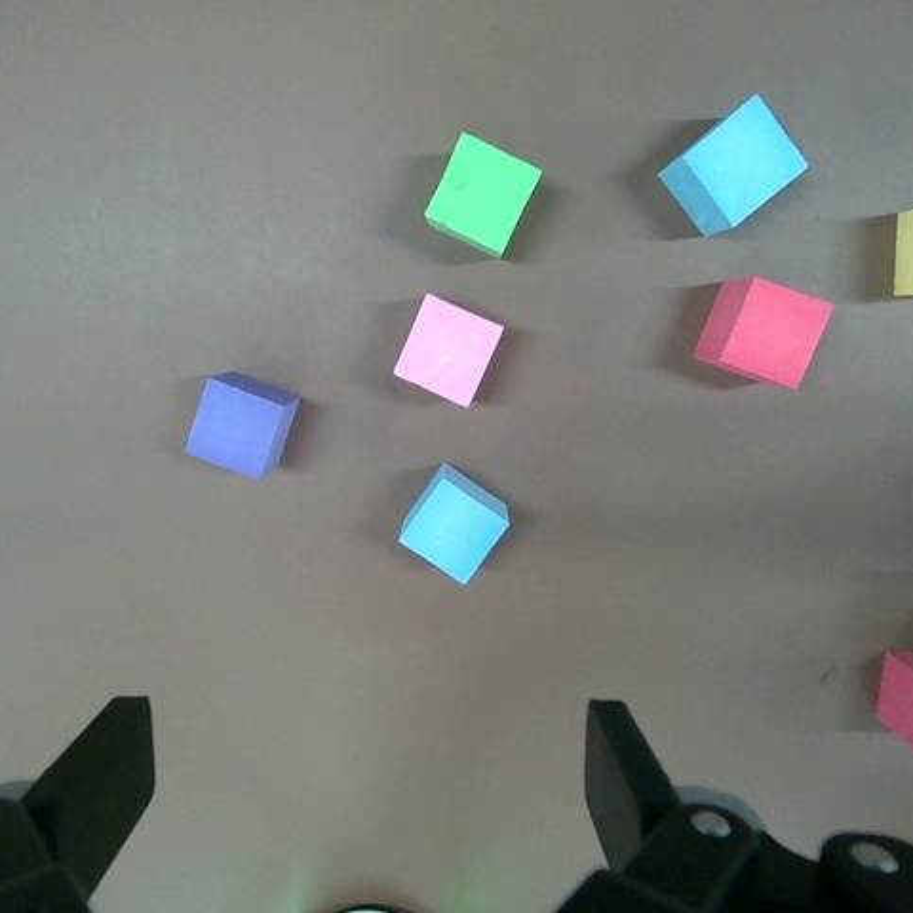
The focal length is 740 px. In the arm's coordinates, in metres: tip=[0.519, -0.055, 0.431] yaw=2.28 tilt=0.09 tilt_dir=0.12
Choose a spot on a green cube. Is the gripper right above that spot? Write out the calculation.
Green cube: at (487, 185)
Going straight down, the gripper lands at: (429, 453)
Gap right in the image ≈ 0.045 m
Gap up in the image ≈ 0.192 m
Image right, in the arm's axes = (cos(yaw), sin(yaw)) = (cos(2.28), sin(2.28)) = (-0.651, 0.759)
Image up, in the arm's axes = (-sin(yaw), cos(yaw)) = (-0.759, -0.651)
Move = gap right · image right + gap up · image up = 0.045 · (-0.651, 0.759) + 0.192 · (-0.759, -0.651) = (-0.175, -0.091) m
Target = tip + move = (0.519, -0.055) + (-0.175, -0.091) = (0.344, -0.146) m
Length of the move = √((-0.175)² + (-0.091)²) = 0.197 m
Lined up (within 0.02 m)? 0.197 ≥ 0.02, so no
